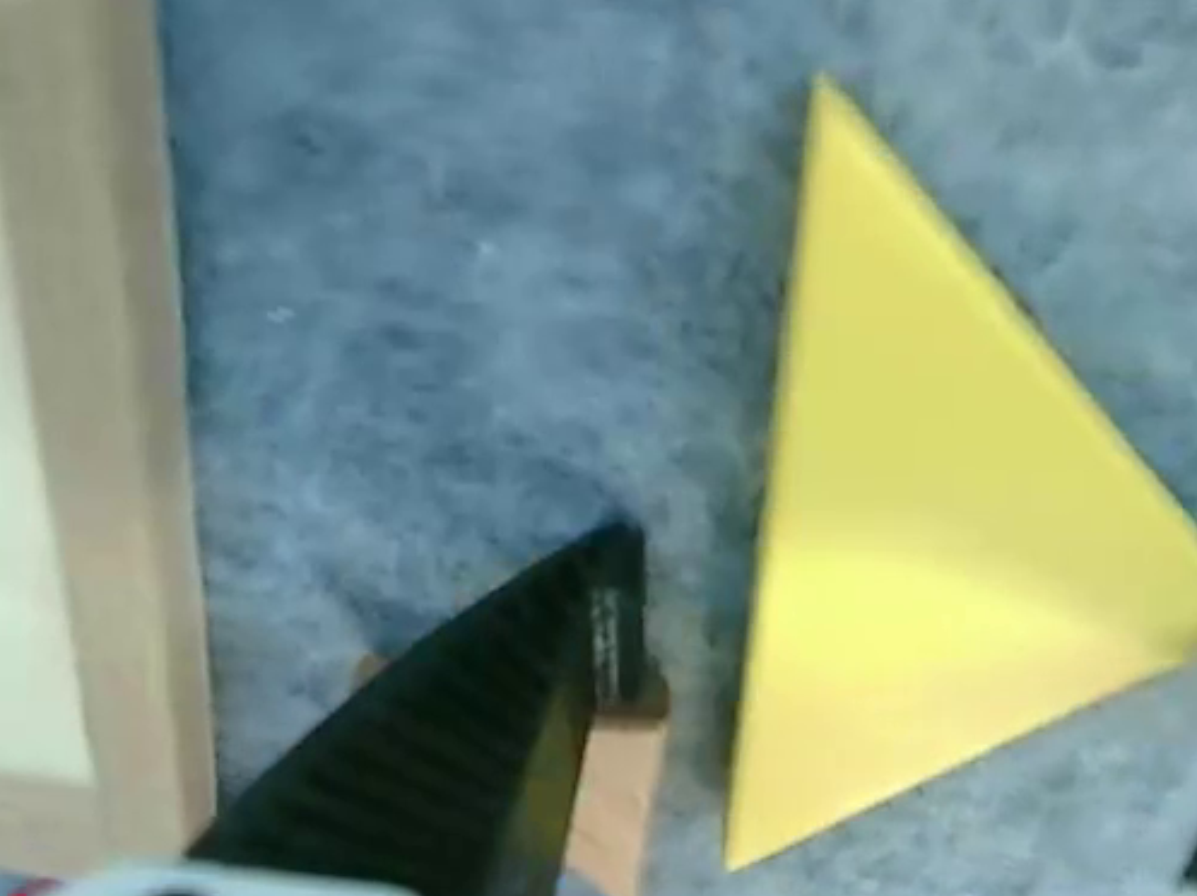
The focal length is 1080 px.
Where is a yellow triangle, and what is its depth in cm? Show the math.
Position in the image: (923, 499)
Opposite edges: (767, 473), (1195, 523)
Size in the image = sqrt((1195 - 767)**2 + (523 - 473)**2) = 431 px
True size ~ 4.1 cm
Distance = focal length * true size / size in the image = 1080 * 4.1 / 431 = 10.3 cm
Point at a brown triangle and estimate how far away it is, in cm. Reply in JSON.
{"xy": [624, 798], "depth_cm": 12.4}
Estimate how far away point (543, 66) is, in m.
0.087
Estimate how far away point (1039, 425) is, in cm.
9.6
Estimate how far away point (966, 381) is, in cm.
9.4
